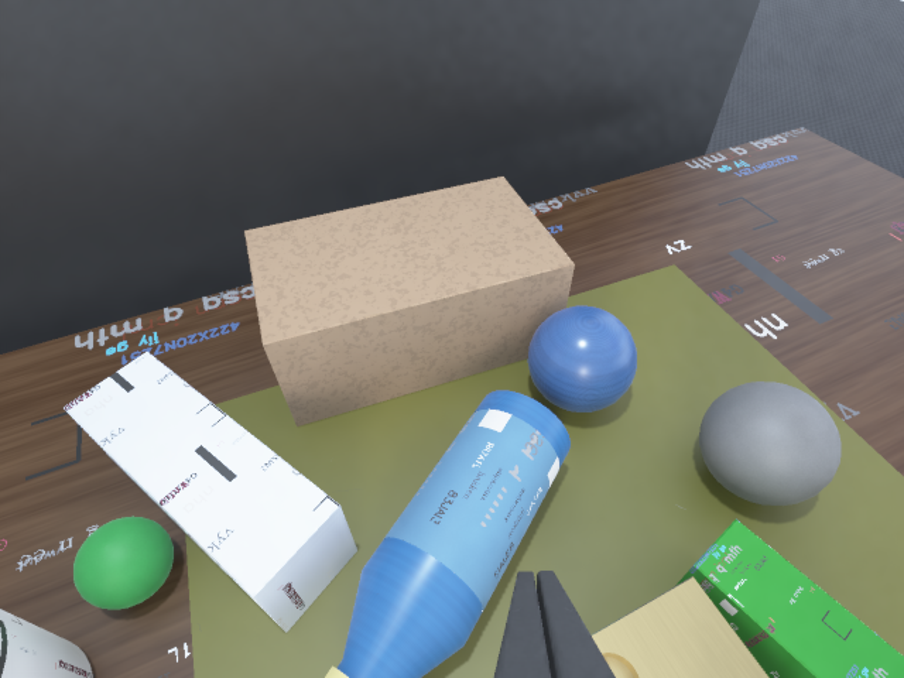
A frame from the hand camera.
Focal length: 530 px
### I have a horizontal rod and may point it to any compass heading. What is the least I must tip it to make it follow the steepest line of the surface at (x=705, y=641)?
0 deg

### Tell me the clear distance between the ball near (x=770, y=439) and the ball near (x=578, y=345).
4.3cm

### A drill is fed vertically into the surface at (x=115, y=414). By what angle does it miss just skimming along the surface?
90 deg

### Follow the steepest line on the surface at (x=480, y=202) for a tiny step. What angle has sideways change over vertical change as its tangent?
90 deg

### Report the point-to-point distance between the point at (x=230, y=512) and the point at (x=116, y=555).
5.9cm

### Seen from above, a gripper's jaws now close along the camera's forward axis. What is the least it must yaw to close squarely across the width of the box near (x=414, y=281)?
20 deg

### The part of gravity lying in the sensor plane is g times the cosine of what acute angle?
47 deg

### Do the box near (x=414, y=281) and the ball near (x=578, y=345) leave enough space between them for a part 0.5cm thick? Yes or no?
No

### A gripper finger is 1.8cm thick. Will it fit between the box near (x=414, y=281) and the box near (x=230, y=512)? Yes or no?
Yes

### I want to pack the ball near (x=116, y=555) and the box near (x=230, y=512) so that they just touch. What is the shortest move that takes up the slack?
0.6cm

